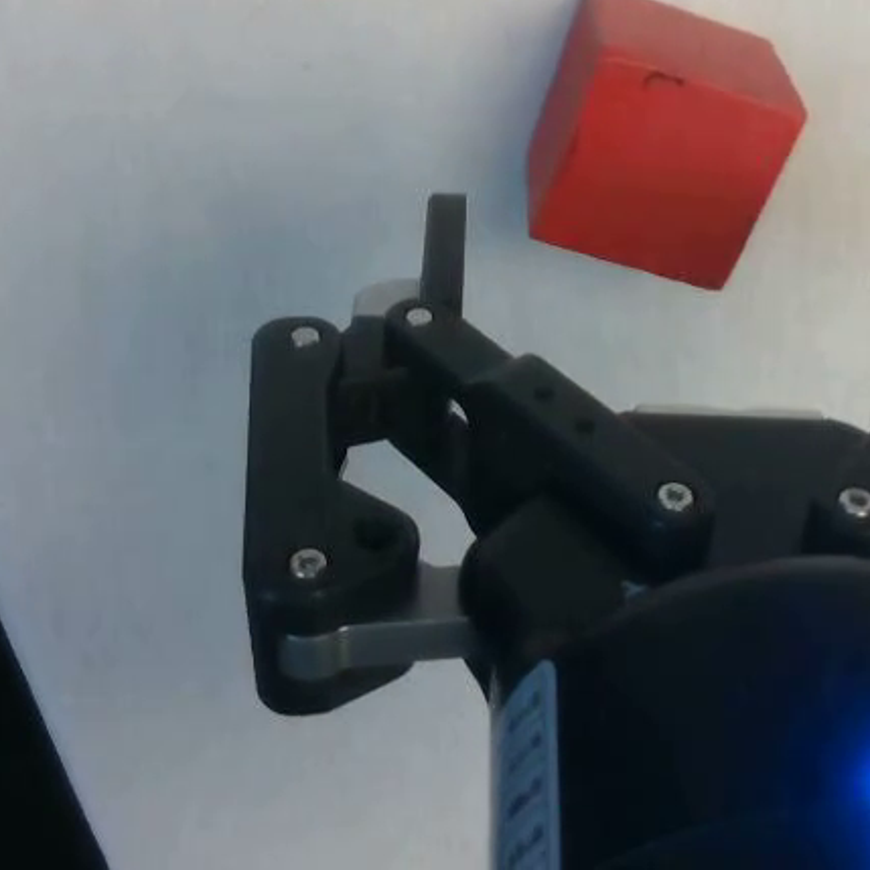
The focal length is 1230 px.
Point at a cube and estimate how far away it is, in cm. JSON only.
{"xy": [662, 134], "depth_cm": 27.7}
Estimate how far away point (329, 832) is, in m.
0.494
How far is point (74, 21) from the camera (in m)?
0.310
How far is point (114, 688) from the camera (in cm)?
44.5
